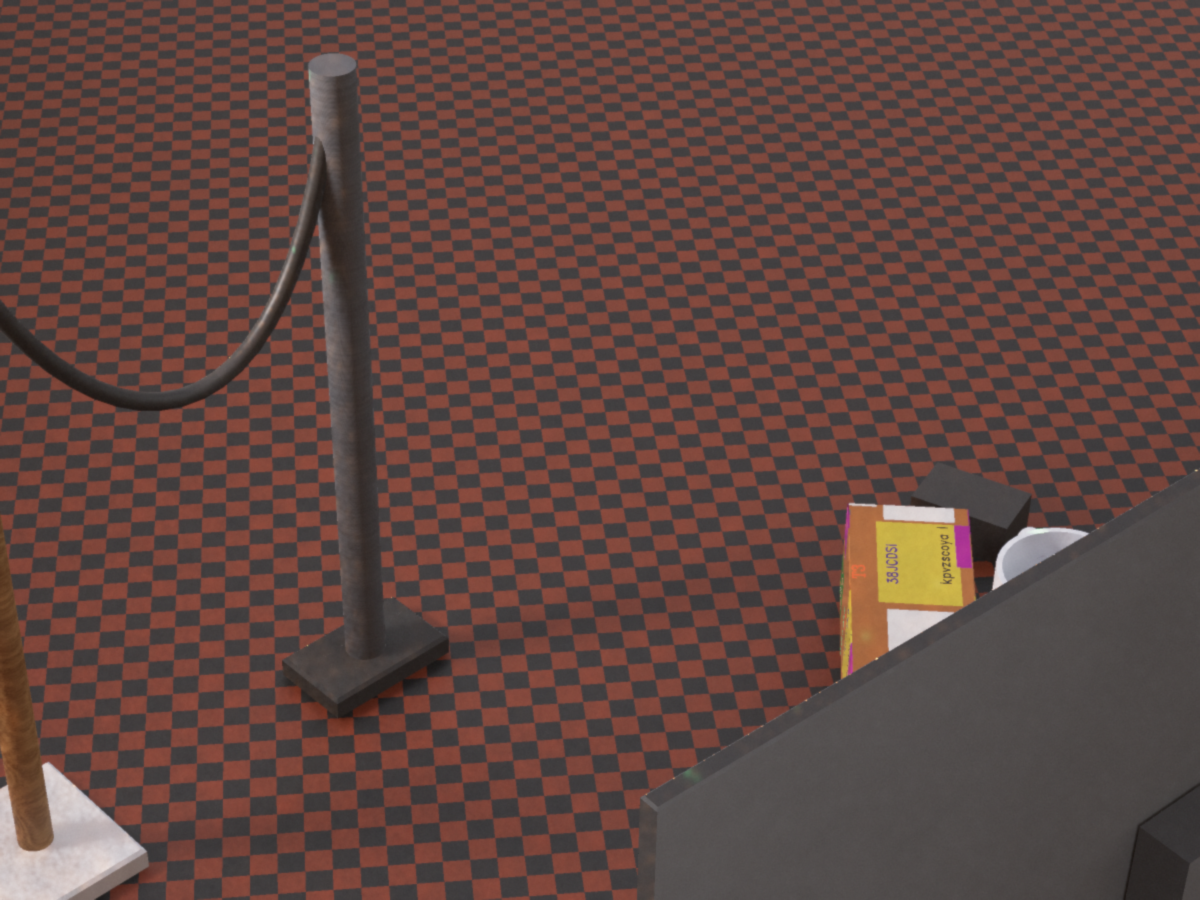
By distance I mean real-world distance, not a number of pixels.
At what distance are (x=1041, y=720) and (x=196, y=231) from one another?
107.7 cm

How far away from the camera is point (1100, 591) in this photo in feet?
2.88

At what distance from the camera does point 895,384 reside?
1703 millimetres

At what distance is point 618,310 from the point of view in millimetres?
1769

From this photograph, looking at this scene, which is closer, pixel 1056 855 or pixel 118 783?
pixel 1056 855

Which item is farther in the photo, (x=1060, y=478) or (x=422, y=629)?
(x=1060, y=478)

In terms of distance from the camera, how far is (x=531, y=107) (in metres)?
1.99

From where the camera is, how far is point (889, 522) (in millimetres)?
1477

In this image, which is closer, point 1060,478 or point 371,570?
point 371,570

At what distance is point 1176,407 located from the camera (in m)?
1.69

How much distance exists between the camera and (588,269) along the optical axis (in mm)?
1810

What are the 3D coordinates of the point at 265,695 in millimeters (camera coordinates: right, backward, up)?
(-191, -1453, -140)

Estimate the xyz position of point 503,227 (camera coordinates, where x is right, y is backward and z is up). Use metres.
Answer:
(-0.070, -1.853, 0.162)

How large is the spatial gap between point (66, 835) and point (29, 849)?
0.068 ft

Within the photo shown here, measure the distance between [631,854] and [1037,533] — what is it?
285 millimetres

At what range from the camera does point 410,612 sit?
148.9cm

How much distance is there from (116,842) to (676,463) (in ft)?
1.52
